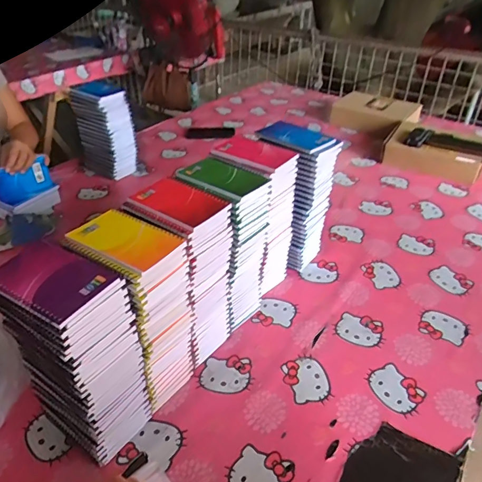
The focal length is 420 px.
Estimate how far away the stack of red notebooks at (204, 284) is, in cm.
67.3
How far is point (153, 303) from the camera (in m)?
0.548
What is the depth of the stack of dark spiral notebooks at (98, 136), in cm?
118.9
